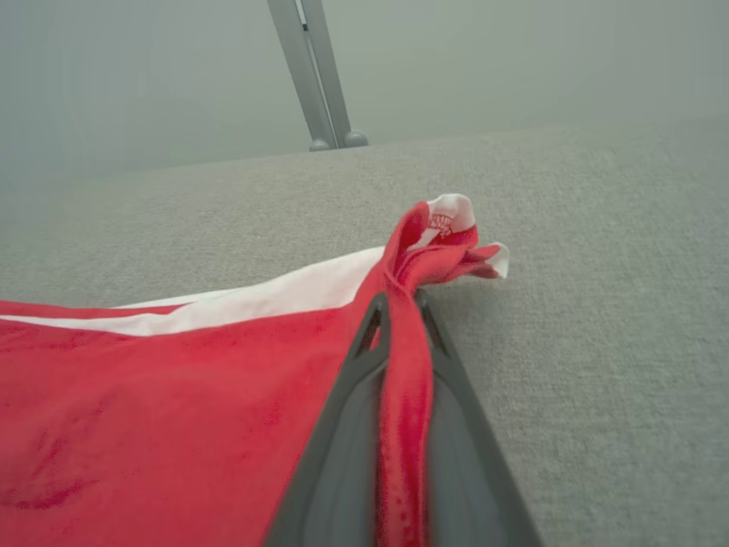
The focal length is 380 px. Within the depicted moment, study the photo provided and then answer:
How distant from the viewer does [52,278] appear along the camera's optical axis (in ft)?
0.870

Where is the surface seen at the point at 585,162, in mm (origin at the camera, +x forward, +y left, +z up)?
(252, -156, 78)

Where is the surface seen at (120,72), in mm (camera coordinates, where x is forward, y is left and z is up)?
(626, 405, 334)

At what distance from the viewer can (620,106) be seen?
55.2 centimetres

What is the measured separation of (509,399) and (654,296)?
89mm

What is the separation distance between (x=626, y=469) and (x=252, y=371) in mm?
142

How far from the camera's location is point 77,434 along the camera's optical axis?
5.71 inches

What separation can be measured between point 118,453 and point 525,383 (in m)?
0.154

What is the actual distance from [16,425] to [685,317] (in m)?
0.289

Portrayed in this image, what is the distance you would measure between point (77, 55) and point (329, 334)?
751mm

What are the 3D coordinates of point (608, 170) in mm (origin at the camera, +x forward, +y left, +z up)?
(240, -164, 69)

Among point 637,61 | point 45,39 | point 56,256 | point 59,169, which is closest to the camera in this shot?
point 56,256

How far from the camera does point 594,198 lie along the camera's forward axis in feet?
0.722

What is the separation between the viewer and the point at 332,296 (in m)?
0.171

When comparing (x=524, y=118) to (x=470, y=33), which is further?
(x=524, y=118)

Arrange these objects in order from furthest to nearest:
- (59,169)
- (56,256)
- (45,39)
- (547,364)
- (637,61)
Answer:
(59,169) → (45,39) → (637,61) → (56,256) → (547,364)

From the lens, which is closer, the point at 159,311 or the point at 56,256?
the point at 159,311

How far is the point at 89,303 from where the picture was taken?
23.4 cm

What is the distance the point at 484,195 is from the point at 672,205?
0.108 m

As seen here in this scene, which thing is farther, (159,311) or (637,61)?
(637,61)

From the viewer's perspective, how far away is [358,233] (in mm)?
233

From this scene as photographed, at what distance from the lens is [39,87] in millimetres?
662

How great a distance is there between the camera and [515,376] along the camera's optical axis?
0.150 meters
